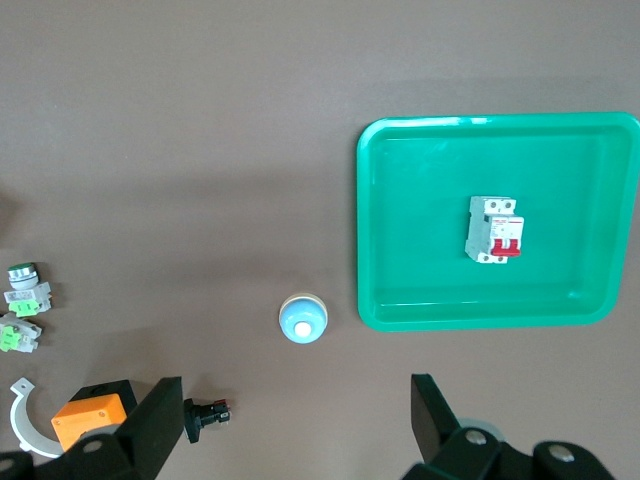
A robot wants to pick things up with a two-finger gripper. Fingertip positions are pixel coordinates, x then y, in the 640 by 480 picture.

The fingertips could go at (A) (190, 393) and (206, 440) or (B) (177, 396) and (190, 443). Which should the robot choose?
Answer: A

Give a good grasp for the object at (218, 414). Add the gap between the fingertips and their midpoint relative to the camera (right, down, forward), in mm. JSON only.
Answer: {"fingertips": [[188, 394], [217, 434]], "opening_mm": 76, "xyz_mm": [-170, 247, 548]}

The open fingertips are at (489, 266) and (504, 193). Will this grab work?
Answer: Yes

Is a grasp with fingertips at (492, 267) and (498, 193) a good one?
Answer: Yes

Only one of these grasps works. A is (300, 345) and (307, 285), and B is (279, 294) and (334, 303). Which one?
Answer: A

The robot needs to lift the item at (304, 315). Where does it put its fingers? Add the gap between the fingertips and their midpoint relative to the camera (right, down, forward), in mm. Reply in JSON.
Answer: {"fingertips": [[273, 313], [334, 318]], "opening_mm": 81, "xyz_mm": [-24, 98, 511]}

